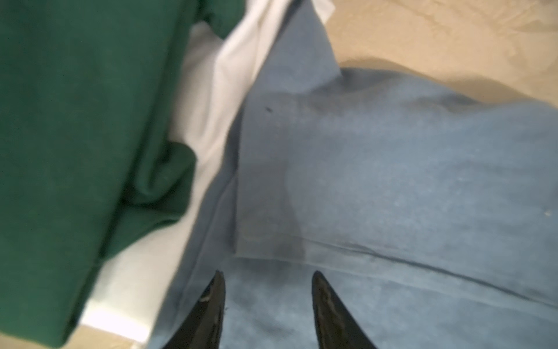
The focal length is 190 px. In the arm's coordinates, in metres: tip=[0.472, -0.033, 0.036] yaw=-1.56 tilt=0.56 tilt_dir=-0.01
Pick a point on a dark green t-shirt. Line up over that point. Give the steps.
Dark green t-shirt: at (96, 176)
Spot straight below the gripper: (266, 270)
Error right in the image ≈ -0.061 m
Error up in the image ≈ 0.047 m
Image right, in the arm's axes = (cos(yaw), sin(yaw)) = (cos(-1.56), sin(-1.56)) = (0.011, -1.000)
Image up, in the arm's axes = (-sin(yaw), cos(yaw)) = (1.000, 0.011)
Move = error right × image right + error up × image up = -0.061 × (0.011, -1.000) + 0.047 × (1.000, 0.011) = (0.046, 0.062) m
Goal = tip + move = (0.472, -0.033) + (0.046, 0.062) = (0.518, 0.029) m
Length of the move = √(0.046² + 0.062²) = 0.077 m
Lined up before moving (within 0.02 m)? 0.077 ≥ 0.02, so no
